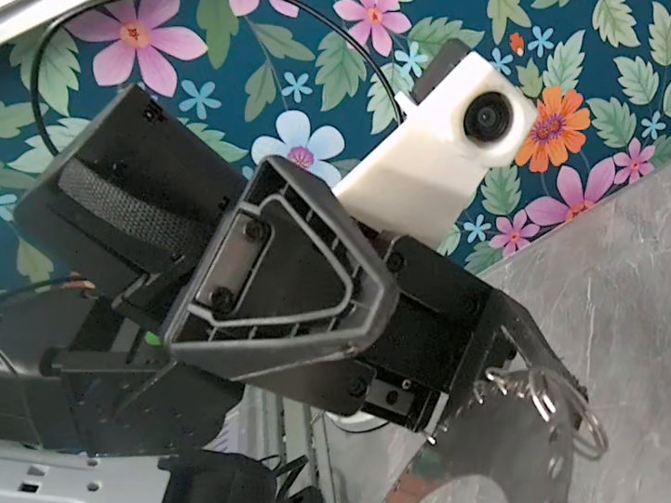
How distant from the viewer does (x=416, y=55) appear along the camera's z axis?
0.66 meters

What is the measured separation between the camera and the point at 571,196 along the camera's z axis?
0.74 m

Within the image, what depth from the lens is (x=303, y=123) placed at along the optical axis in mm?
683

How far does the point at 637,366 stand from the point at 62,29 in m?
0.55

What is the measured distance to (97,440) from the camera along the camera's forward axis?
1.125ft

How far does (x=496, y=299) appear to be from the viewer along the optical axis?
0.25 meters

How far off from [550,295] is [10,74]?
498mm

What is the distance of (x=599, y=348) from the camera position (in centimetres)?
51.7

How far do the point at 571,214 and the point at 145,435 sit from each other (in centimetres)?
57.2

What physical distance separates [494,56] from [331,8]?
6.64 inches

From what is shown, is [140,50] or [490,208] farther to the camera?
[490,208]

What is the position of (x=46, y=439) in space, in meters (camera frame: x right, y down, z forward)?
(-0.122, 0.081, 0.345)

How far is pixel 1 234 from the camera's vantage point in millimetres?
710

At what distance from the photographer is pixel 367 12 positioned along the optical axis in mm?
639

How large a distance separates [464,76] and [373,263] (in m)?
0.10

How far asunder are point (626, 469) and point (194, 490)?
291 mm

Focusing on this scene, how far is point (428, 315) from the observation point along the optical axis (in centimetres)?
26.0

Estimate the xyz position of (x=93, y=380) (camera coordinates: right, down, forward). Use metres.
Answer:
(-0.098, 0.054, 0.325)

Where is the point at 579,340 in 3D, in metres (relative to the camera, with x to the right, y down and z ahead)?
(0.218, 0.076, 0.535)
